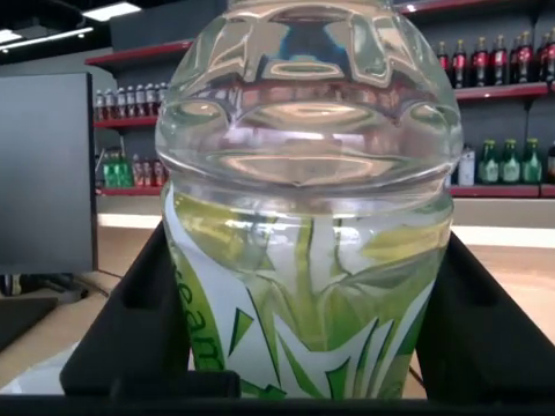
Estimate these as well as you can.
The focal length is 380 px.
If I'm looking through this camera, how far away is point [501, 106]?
157.8 centimetres
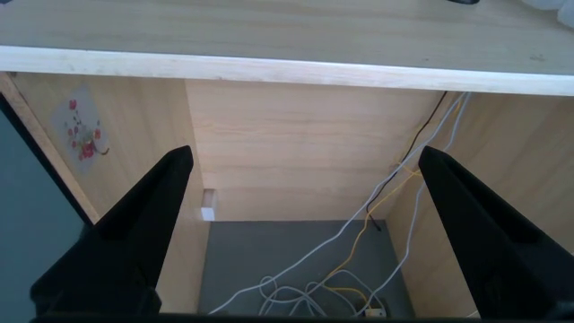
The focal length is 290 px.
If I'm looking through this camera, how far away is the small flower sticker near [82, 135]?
33.9 centimetres
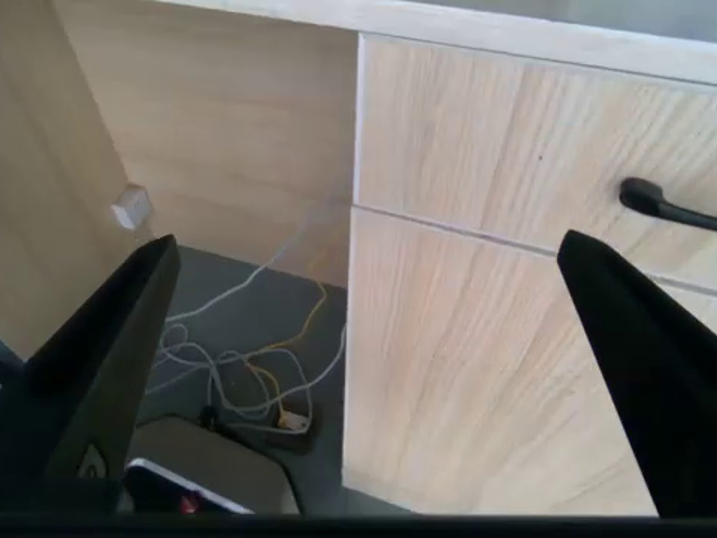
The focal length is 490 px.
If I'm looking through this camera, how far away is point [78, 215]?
109.0 centimetres
